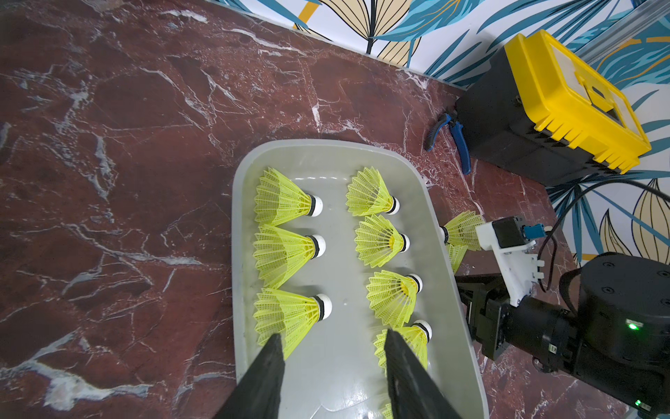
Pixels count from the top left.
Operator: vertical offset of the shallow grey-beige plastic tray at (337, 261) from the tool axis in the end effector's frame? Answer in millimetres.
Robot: down by 108
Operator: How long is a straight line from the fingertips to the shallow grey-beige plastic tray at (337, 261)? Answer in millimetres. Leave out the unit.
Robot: 212
